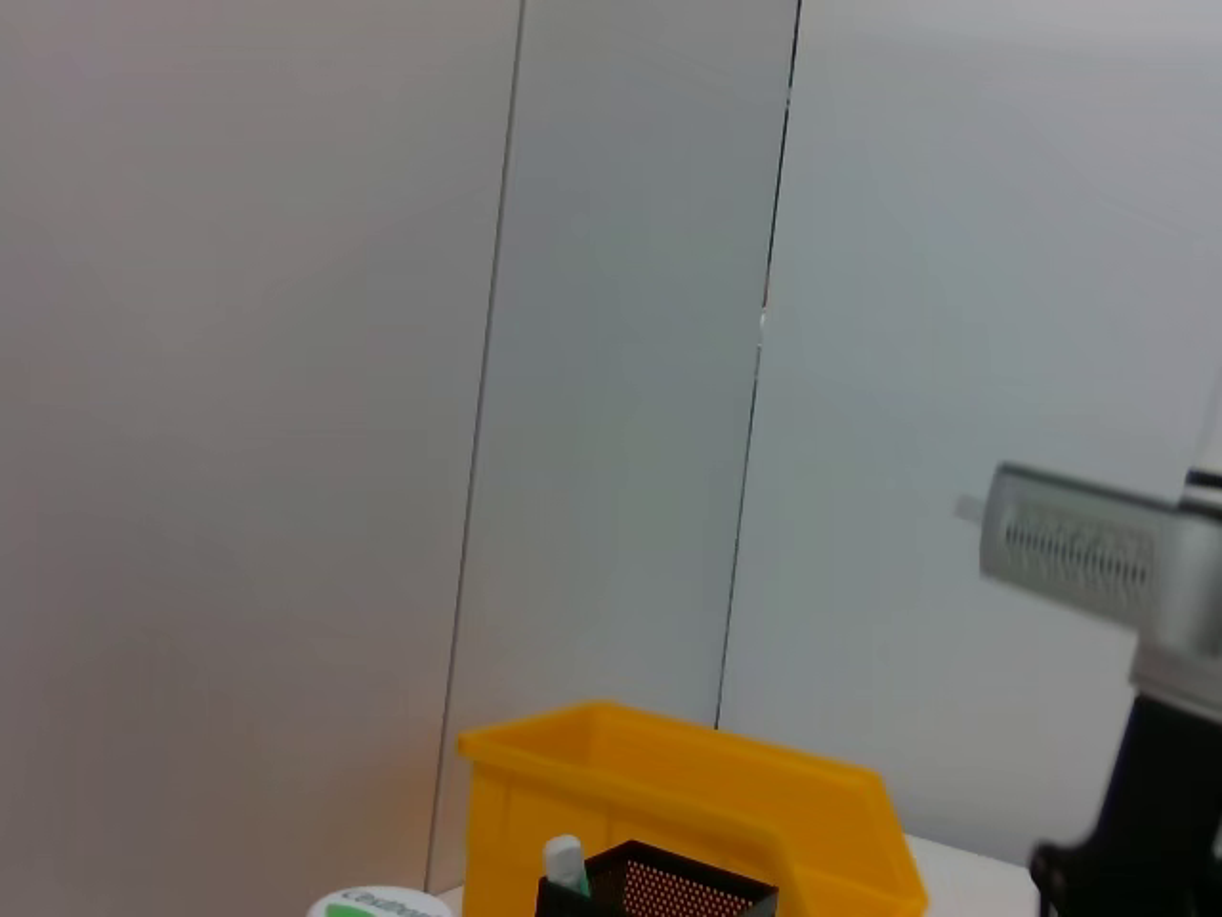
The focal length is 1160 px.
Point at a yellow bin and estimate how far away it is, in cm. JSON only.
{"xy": [688, 803], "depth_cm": 54.1}
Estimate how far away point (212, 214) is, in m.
0.499
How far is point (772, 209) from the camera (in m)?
1.042
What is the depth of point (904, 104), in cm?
100.9
